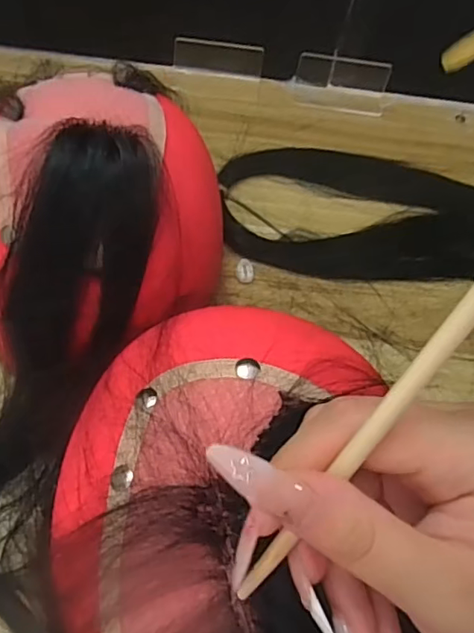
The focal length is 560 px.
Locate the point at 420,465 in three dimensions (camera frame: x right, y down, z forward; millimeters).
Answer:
(49, 40, 154)

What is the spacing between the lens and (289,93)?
519mm

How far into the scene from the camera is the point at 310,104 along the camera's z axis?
51.9 cm

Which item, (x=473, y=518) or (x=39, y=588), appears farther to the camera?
(x=39, y=588)

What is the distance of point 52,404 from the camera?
0.917ft

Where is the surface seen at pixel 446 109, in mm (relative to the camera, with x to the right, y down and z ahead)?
(190, -189, 534)

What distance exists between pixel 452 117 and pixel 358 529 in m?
0.476

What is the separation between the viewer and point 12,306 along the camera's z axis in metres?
0.271

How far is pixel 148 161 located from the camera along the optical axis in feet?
0.911

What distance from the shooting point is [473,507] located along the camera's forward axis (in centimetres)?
15.7

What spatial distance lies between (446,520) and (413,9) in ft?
2.497

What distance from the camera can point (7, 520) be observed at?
256 millimetres

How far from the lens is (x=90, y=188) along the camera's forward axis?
0.264 metres

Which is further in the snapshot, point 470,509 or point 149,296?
point 149,296

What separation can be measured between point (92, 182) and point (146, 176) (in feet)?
0.091

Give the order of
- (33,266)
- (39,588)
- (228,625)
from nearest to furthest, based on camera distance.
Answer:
(228,625) → (39,588) → (33,266)

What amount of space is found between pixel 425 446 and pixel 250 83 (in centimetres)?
44.6

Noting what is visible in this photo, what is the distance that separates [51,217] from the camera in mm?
258

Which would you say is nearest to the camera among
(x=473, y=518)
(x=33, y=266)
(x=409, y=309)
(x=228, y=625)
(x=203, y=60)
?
(x=473, y=518)

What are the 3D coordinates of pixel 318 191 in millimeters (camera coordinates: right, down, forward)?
(63, -99, 451)

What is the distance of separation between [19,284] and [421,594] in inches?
8.37

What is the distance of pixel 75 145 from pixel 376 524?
0.213 meters

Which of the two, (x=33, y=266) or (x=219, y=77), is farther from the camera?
(x=219, y=77)
